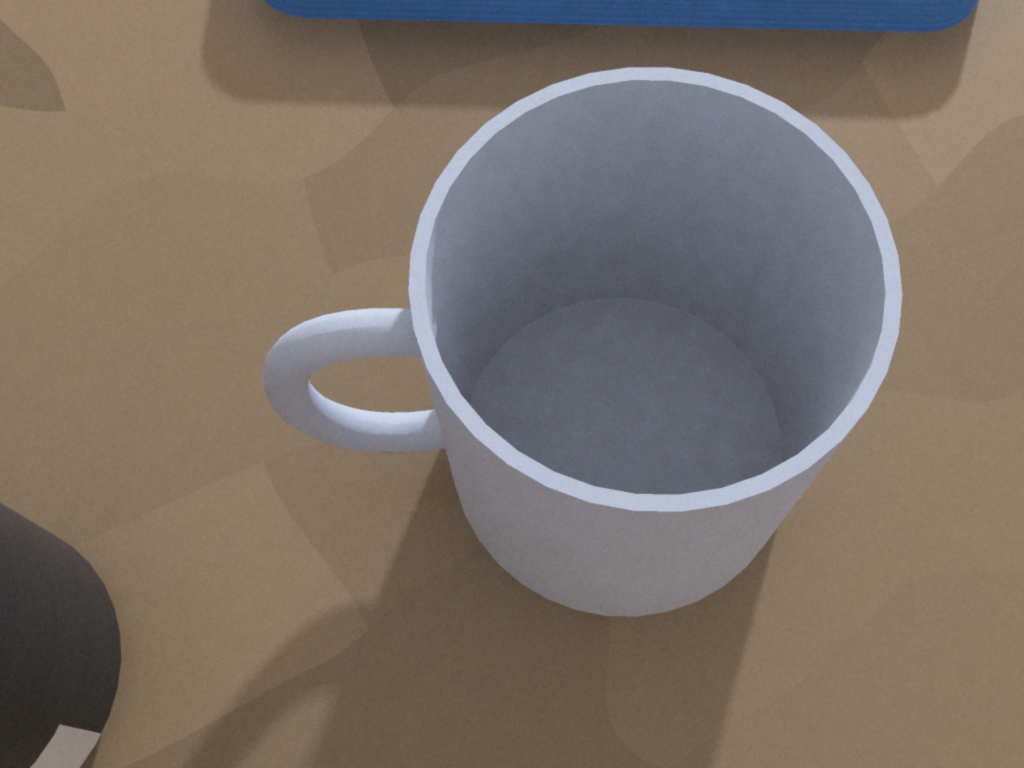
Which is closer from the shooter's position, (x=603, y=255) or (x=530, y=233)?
(x=530, y=233)

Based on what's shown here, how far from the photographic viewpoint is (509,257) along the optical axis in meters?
0.282

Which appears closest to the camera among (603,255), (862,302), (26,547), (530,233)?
(862,302)

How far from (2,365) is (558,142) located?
0.587ft

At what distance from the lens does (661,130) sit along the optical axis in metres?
0.250

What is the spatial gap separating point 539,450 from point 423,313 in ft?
0.341

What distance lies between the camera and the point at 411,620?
30.3 centimetres

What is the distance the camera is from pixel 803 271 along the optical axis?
0.262 metres

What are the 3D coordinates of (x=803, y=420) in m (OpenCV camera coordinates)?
(0.070, 0.009, 0.285)

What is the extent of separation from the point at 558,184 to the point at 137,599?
0.501 ft

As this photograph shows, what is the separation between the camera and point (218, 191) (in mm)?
349

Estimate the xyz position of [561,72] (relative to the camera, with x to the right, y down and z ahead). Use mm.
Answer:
(15, -95, 360)

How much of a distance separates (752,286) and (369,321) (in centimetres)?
10.6

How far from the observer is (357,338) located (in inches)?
9.09

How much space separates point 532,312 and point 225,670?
122 millimetres

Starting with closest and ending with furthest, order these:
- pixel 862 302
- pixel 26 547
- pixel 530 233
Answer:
pixel 862 302
pixel 26 547
pixel 530 233

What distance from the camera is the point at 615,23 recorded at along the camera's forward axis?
365mm

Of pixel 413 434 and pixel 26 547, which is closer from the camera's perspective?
pixel 26 547

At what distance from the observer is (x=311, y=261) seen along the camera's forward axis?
0.340 meters

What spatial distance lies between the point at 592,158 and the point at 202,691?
16.3cm

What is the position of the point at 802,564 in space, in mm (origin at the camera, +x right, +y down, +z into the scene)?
(75, 46, 305)

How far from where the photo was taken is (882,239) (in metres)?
0.220
